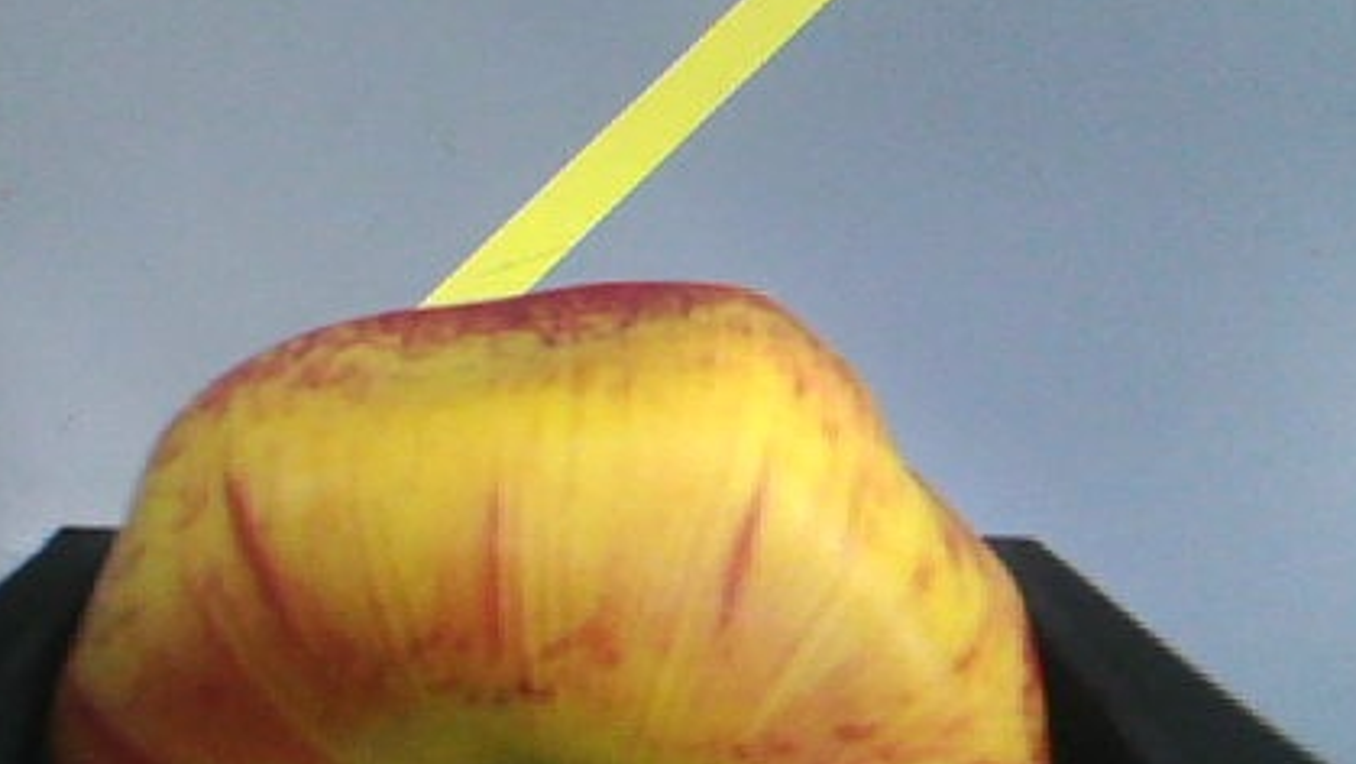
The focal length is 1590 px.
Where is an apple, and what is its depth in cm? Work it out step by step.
Location: (548, 707)
Edges: (59, 681), (1037, 681)
Span in pixels = 1037 - 59 = 978 px
Physical span ≈ 6.2 cm
Distance = focal length × physical span / span in pixels = 1590 × 6.2 / 978 = 10.1 cm
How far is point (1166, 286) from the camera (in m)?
1.169
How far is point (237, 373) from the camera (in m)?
0.107
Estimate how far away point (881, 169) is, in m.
1.240
